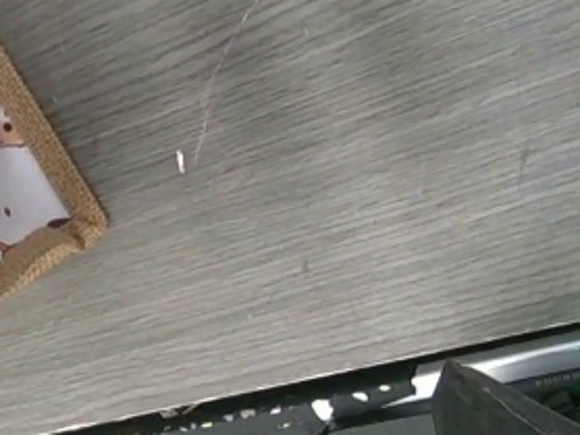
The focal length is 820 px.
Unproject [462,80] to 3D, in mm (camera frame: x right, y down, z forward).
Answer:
(55, -44, 274)

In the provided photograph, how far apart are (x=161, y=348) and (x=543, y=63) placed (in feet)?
0.577

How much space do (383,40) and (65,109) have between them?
120 millimetres

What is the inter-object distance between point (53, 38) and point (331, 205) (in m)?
0.119

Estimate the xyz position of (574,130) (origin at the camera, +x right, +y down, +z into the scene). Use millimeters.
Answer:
(90, -27, 271)

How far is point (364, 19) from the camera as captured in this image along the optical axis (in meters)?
0.275

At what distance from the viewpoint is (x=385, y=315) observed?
303mm

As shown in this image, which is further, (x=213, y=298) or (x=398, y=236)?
(x=213, y=298)

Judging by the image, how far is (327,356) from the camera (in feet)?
1.024

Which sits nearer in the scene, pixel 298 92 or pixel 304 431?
pixel 298 92

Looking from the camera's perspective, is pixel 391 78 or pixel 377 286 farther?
pixel 377 286

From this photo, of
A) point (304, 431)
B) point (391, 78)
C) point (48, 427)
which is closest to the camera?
point (391, 78)

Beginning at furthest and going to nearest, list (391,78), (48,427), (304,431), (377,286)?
(48,427) → (304,431) → (377,286) → (391,78)

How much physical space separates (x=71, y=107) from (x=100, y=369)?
11.0 cm

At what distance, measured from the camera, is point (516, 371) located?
11.77 inches

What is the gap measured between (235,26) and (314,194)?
64mm

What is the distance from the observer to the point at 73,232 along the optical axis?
30.6 centimetres

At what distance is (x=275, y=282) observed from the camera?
1.011 ft

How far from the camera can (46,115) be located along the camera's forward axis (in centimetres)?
30.9

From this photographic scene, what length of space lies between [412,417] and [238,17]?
15.8cm

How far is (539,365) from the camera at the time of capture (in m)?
0.296

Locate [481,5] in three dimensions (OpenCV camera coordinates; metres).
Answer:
(0.059, -0.065, 0.267)

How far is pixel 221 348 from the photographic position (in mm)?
321
